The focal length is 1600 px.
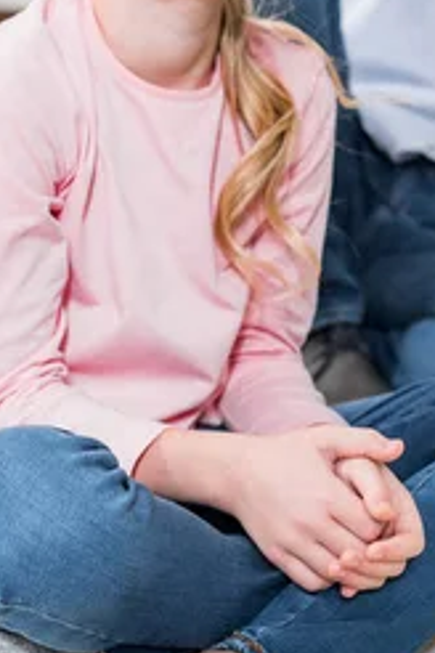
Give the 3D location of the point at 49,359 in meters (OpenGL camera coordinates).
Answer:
(-0.08, -0.02, -0.80)

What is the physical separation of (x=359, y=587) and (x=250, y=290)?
0.69 ft

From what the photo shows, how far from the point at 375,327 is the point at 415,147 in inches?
6.1

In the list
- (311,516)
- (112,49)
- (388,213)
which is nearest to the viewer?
(311,516)

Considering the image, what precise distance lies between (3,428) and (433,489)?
0.69 ft

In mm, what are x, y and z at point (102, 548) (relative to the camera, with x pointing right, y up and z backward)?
(-49, -94, -701)

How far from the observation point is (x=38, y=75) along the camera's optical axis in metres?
0.81

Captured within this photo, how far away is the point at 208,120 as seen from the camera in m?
0.86

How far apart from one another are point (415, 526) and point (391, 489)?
0.02 meters

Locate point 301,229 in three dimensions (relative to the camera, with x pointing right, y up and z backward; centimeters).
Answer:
(5, 6, -92)

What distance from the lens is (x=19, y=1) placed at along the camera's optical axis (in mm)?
3228

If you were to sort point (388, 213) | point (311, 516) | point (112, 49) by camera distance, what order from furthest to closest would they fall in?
point (388, 213) → point (112, 49) → point (311, 516)

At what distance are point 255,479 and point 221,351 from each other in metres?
0.14

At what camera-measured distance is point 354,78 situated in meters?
1.34

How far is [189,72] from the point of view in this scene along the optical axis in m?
0.87

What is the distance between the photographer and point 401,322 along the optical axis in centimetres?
133

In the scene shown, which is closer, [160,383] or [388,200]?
[160,383]

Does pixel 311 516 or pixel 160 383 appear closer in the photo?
pixel 311 516

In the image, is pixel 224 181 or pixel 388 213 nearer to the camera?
pixel 224 181

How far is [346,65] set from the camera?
134 centimetres

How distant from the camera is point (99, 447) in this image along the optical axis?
729 mm

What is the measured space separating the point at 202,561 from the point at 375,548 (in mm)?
81

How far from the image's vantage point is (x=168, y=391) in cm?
86
